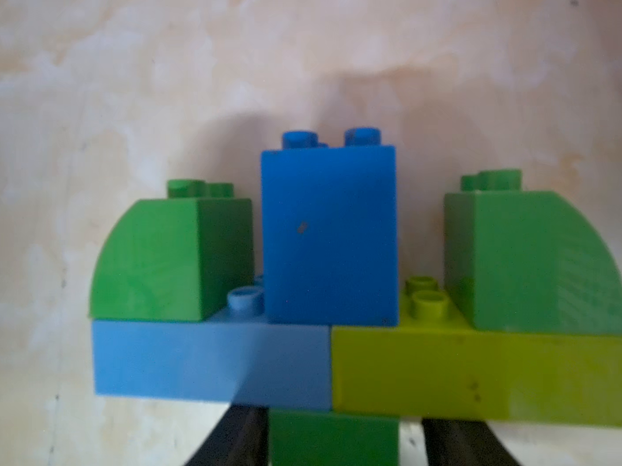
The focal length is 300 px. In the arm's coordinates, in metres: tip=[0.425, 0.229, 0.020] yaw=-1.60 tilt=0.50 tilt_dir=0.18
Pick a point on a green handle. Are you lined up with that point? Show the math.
Green handle: at (333, 449)
Spot straight below the gripper: (343, 379)
Offset right in the picture ≈ 0.000 m
Offset up in the picture ≈ -0.002 m
Picture right, in the arm's axes = (cos(yaw), sin(yaw)) = (cos(-1.60), sin(-1.60)) = (-0.029, -1.000)
Picture up, in the arm's axes = (-sin(yaw), cos(yaw)) = (1.000, -0.029)
Move = offset right * picture right + offset up * picture up = 0.000 * (-0.029, -1.000) + (-0.002) * (1.000, -0.029) = (-0.002, 0.000) m
Target = tip + move = (0.425, 0.229) + (-0.002, 0.000) = (0.423, 0.229) m
Length of the move = sqrt((-0.002)^2 + 0.000^2) = 0.002 m
Lined up (within 0.02 m)? 0.002 < 0.02, so yes
